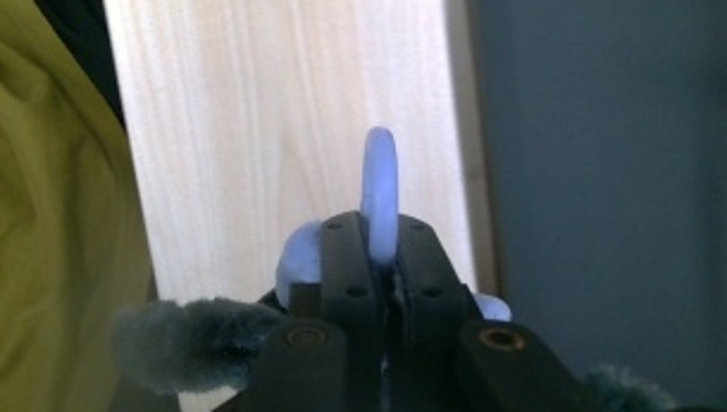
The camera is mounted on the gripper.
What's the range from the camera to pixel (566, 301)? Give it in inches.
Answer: Around 9in
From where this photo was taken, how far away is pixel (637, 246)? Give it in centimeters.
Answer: Around 23cm
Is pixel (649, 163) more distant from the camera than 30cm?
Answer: No
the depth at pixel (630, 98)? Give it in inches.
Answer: Around 9in
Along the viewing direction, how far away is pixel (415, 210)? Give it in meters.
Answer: Around 0.23m
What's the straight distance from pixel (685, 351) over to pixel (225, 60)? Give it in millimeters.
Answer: Around 237mm
